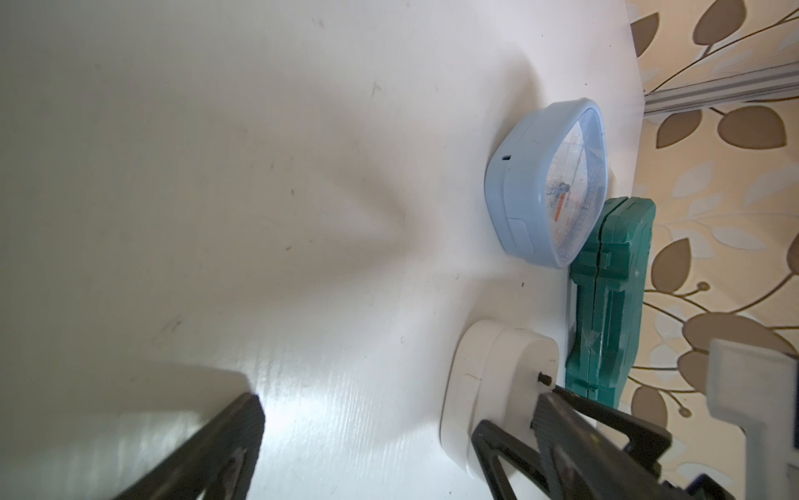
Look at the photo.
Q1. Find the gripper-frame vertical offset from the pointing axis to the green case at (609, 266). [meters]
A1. down 0.064 meters

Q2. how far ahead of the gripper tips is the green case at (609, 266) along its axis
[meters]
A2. ~0.201 meters

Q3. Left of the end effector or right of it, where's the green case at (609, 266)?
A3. right

